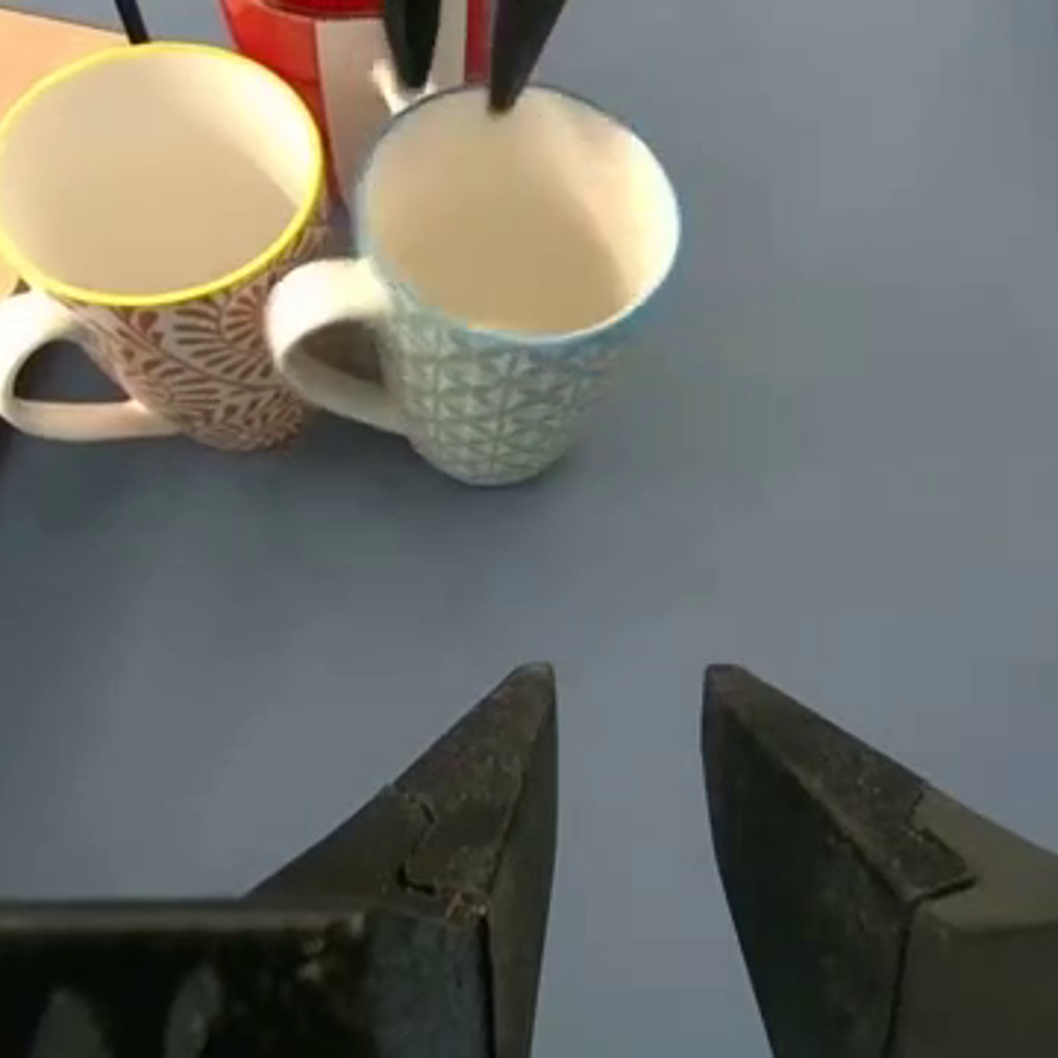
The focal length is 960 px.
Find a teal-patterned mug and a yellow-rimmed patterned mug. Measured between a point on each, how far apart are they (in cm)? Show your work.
Teal-patterned mug: at (515, 207), depth ≈ 26.7 cm
Yellow-rimmed patterned mug: at (148, 180), depth ≈ 27.0 cm
Gap in the image plane ≈ 10.5 cm
Depth gap = 27.0 − 26.7 = 0.3 cm
Straight-line distance = √(gap in the image plane² + depth gap²) = √(10.5² + 0.3²) = 10.5 cm
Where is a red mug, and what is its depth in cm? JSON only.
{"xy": [292, 48], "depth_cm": 28.2}
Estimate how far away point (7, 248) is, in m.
0.234
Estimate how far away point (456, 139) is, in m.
0.250
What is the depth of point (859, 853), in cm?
6.5
